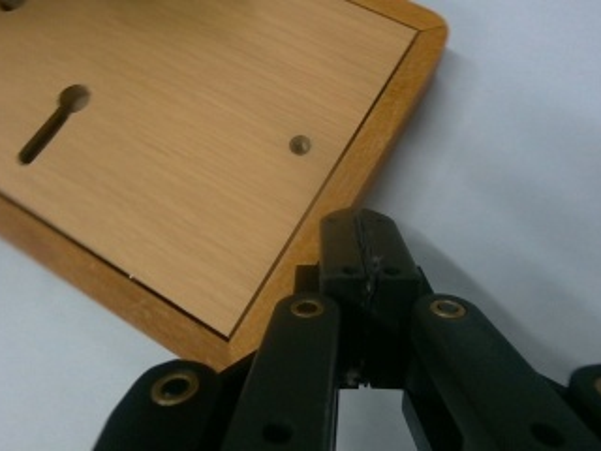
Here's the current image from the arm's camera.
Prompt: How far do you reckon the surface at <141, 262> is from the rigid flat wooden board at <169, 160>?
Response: 2.6 cm.

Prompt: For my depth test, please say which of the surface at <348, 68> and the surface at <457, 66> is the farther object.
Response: The surface at <457, 66>.

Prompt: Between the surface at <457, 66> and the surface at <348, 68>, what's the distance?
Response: 5.5 cm.

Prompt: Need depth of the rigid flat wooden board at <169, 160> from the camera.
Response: 10.3 cm.

